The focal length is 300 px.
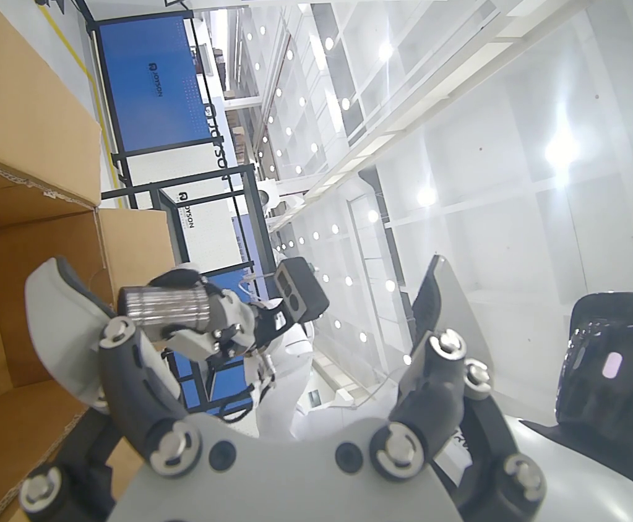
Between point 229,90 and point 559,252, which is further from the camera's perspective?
point 229,90

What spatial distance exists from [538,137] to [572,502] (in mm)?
4149

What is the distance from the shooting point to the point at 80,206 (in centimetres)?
34.4

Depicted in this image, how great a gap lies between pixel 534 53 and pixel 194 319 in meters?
4.48

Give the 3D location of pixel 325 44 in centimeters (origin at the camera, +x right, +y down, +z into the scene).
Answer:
(16.8, -354.2, 462.8)

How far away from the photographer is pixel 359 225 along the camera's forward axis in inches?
231.03

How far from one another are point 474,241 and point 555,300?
3.899 ft

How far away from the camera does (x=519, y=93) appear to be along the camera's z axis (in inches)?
134.23

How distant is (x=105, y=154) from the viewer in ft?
8.60

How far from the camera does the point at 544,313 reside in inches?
152.86

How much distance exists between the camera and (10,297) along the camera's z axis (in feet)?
1.11

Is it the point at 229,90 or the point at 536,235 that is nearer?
the point at 536,235

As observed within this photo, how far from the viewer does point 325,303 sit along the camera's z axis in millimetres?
309

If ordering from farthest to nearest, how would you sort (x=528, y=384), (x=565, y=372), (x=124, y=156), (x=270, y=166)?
(x=270, y=166)
(x=528, y=384)
(x=124, y=156)
(x=565, y=372)

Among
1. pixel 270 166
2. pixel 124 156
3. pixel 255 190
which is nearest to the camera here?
pixel 255 190

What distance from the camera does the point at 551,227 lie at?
11.792 feet

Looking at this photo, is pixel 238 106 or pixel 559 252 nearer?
pixel 559 252

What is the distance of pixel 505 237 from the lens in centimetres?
404.9

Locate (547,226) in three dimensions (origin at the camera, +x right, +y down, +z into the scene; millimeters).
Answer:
(2727, -413, 3625)

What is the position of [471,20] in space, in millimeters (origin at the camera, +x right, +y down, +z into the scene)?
(1852, -2846, 3394)

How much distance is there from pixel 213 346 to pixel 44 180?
22.7cm

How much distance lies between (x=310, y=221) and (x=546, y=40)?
15.799ft

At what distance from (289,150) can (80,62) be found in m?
4.25
